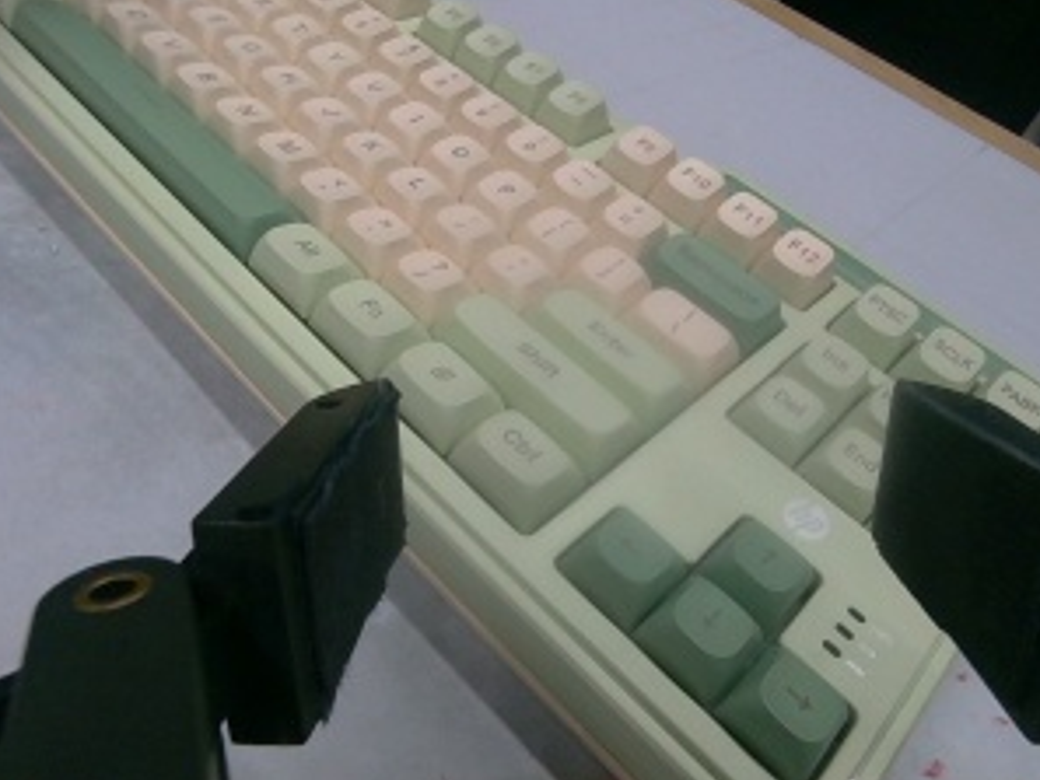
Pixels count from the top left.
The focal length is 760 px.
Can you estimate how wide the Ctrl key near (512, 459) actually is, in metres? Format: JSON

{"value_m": 0.023}

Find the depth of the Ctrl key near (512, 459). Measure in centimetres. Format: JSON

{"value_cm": 14.7}

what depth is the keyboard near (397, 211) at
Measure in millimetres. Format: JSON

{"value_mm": 193}

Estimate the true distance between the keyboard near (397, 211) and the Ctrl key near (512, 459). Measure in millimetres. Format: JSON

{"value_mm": 82}

